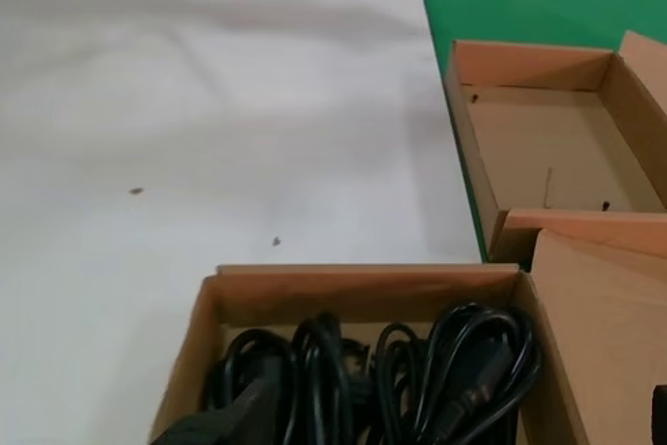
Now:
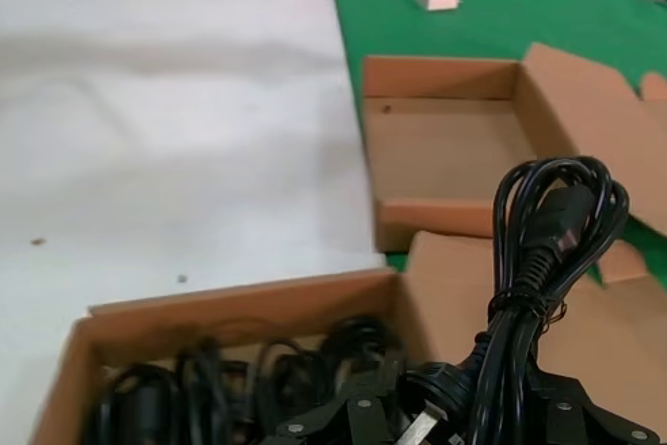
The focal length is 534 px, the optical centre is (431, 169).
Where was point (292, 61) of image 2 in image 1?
[376, 27]
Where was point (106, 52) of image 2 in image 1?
[193, 4]
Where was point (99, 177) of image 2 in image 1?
[192, 130]
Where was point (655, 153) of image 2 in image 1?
out of view
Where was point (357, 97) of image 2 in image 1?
[443, 73]
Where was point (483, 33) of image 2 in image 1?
[569, 12]
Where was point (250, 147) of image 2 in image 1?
[338, 112]
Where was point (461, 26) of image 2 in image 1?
[546, 3]
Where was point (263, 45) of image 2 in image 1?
[347, 8]
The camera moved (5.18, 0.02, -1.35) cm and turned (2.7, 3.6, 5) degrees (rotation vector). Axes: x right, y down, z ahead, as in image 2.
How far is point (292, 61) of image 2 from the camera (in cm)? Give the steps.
Same point in image 1: (376, 27)
Lens distortion: small
Without the rotation = (376, 27) rotated by (-2.7, -3.6, -5) degrees = (332, 59)
Parallax in x = 332 − 292 = 40 px
Pixels from centre = 332 − 431 = -99 px
Depth = (focal length × move right − pixels from centre × move ahead) ÷ parallax = (534 × 5.18 − (-99) × (-1.35)) ÷ 40 = (2766.12 − 133.65) ÷ 40 = 2632.47 ÷ 40 = 65.8 cm
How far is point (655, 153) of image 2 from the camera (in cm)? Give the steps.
Same point in image 1: out of view, so can't triangulate
Depth ≈ 53.7 cm
